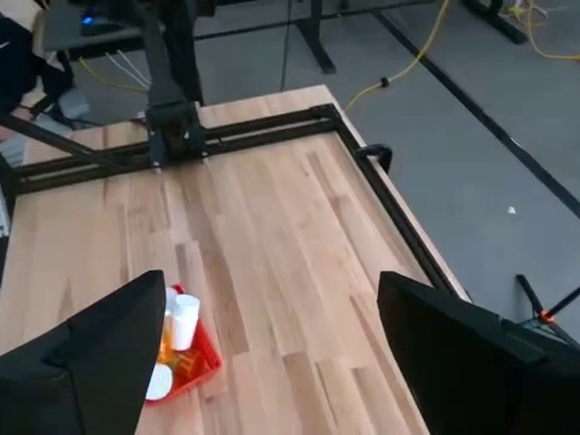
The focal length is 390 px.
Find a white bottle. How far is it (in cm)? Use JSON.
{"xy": [186, 309], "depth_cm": 54.1}
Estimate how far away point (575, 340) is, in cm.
138.4
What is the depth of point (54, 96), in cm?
140.5
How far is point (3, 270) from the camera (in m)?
0.722
